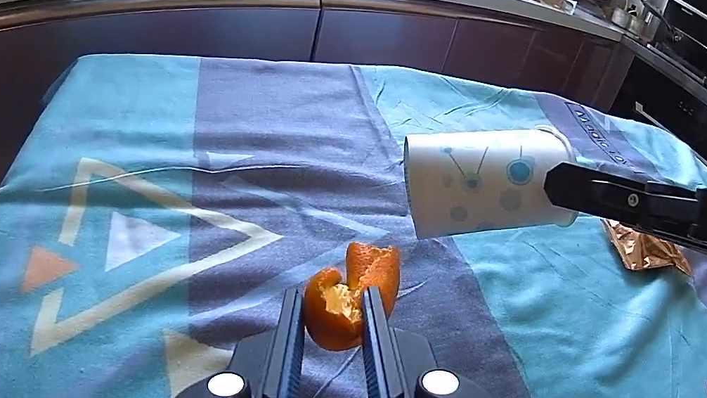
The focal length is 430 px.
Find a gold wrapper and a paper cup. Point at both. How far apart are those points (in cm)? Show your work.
Gold wrapper: at (641, 250), depth ≈ 29.5 cm
Paper cup: at (465, 181), depth ≈ 18.6 cm
Gap across the image ≈ 21.1 cm
Depth gap = 29.5 - 18.6 = 10.9 cm
Straight-line distance = sqrt(gap across the image^2 + depth gap^2) = sqrt(21.1^2 + 10.9^2) = 23.7 cm
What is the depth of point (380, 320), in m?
0.104
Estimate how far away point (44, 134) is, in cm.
26.8
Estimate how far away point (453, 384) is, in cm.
7.8
